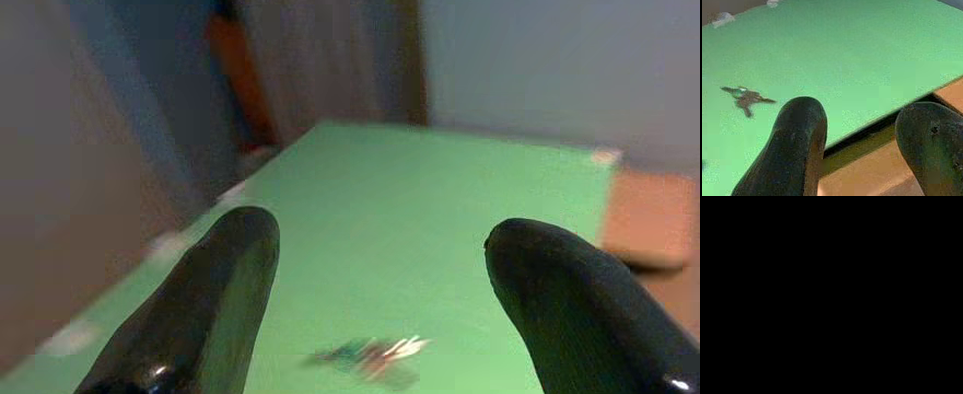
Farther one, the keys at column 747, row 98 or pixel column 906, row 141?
keys at column 747, row 98
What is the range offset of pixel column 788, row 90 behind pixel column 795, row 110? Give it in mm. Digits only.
309
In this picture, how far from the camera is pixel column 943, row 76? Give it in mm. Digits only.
373
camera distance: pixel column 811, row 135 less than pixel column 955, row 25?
yes
